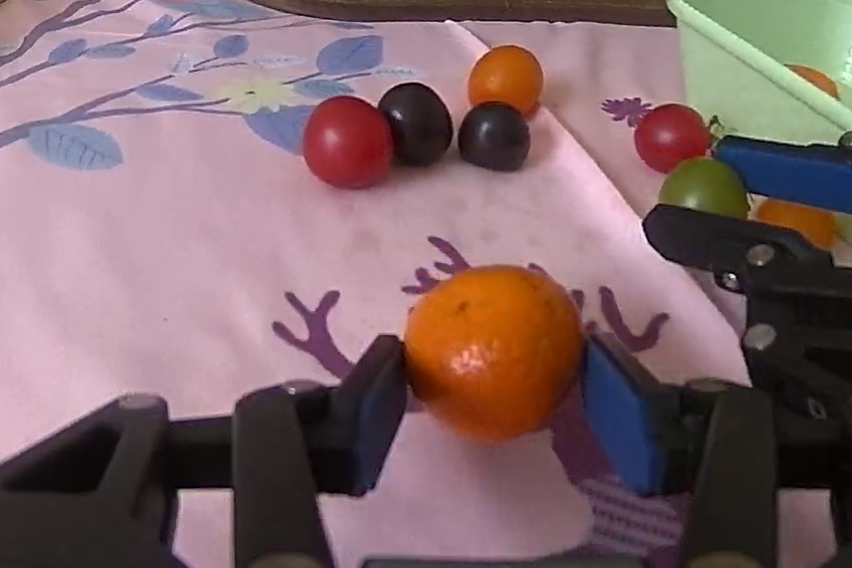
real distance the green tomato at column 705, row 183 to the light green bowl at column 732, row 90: 0.101 metres.
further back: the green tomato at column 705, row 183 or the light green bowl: The light green bowl.
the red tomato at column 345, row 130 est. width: 0.029 metres.
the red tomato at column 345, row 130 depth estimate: 0.233 metres.
